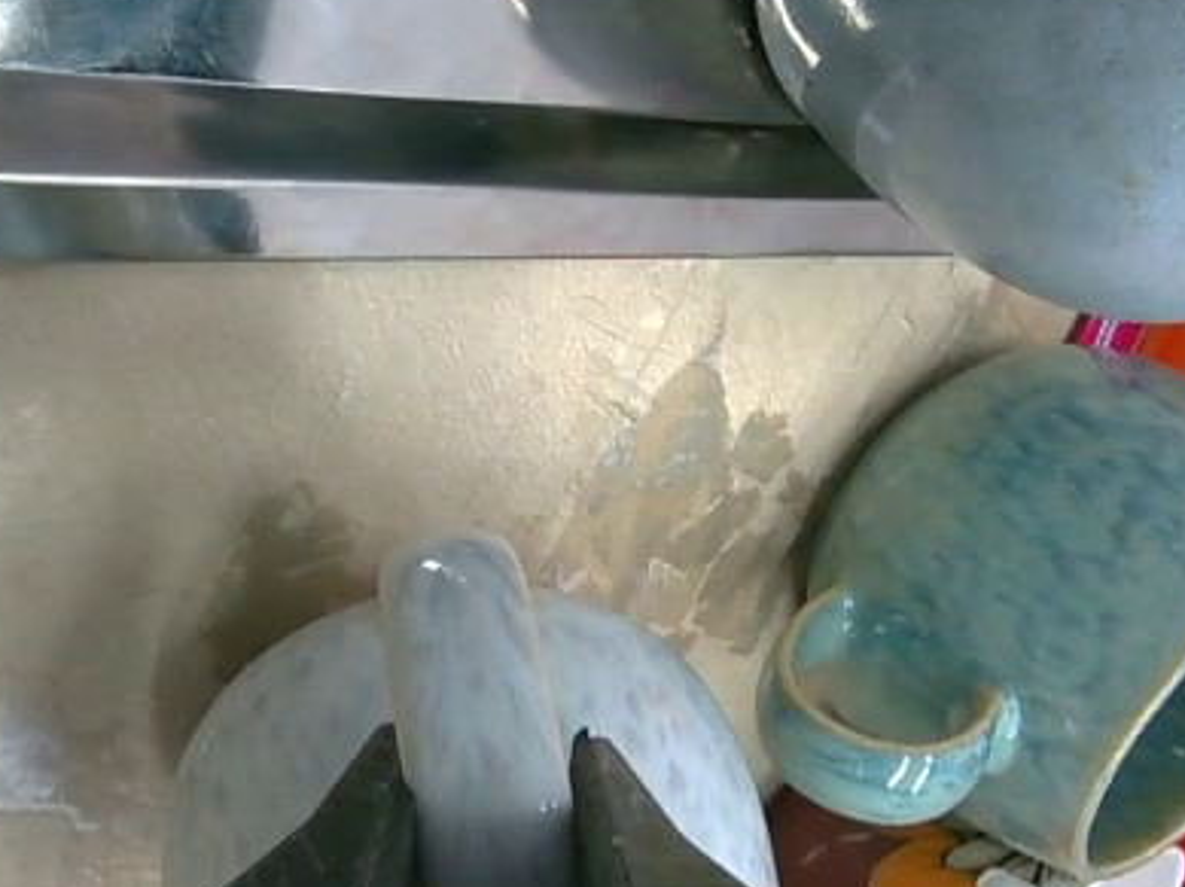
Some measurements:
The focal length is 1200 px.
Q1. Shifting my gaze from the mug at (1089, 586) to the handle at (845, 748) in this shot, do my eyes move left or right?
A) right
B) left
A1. B) left

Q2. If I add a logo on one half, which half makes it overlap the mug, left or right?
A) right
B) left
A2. A) right

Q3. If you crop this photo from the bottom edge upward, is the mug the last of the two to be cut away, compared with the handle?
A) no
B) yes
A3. B) yes

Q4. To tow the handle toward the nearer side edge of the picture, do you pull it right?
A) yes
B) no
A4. A) yes

